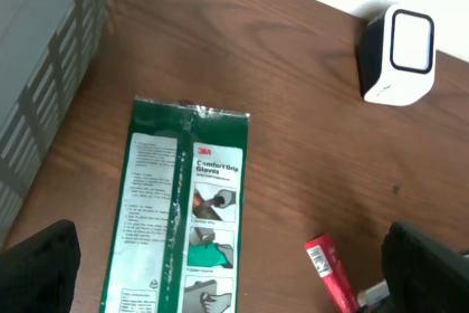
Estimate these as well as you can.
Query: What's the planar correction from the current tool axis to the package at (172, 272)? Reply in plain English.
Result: The in-plane displacement from the gripper axis to the package at (172, 272) amounts to 5.9cm left and 24.3cm down.
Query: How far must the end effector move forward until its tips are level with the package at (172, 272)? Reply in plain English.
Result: Projected onto the approach axis, the distance from the fingertips to the package at (172, 272) comes to 19.4cm.
